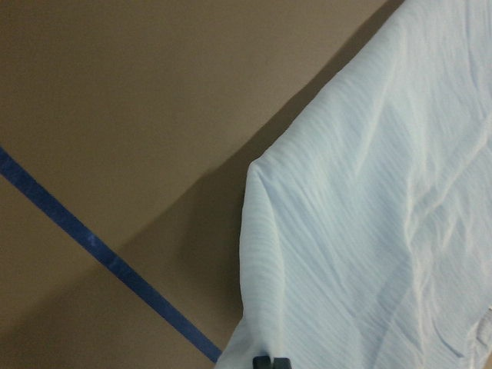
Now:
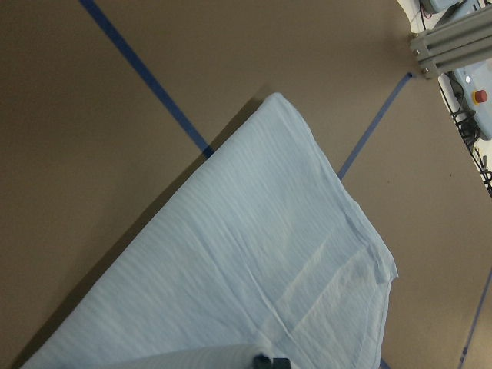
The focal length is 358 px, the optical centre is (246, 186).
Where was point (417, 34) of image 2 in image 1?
out of view
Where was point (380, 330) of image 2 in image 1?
out of view
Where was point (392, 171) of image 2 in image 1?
out of view
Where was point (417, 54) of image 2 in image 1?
out of view
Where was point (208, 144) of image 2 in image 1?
out of view
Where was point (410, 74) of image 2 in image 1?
out of view
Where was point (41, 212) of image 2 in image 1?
out of view
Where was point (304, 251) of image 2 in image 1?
out of view
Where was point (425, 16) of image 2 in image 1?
out of view
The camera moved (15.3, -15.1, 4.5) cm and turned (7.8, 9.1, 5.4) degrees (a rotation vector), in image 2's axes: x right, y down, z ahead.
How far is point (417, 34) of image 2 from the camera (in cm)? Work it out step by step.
In image 1: out of view, so can't triangulate
Depth by eye ≈ 54.1 cm
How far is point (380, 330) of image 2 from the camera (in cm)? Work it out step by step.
In image 1: out of view, so can't triangulate
Depth by eye ≈ 45.9 cm
